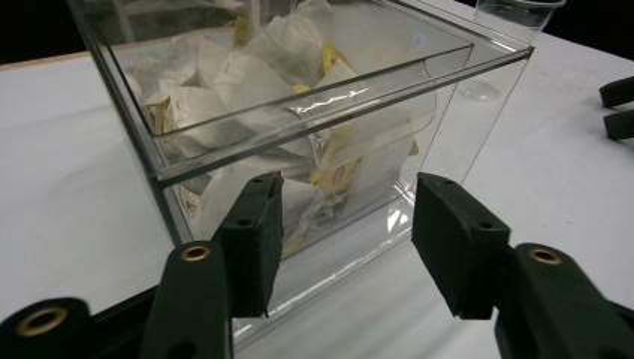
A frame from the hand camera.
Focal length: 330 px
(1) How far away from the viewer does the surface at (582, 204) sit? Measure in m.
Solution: 0.234 meters
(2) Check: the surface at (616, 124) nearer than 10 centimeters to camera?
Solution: No
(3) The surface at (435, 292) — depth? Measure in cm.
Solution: 17.7 centimeters
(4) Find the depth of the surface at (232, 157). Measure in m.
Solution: 0.068 meters
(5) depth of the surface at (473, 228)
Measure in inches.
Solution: 2.8 inches
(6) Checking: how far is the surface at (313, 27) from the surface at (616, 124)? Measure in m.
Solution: 0.280 meters
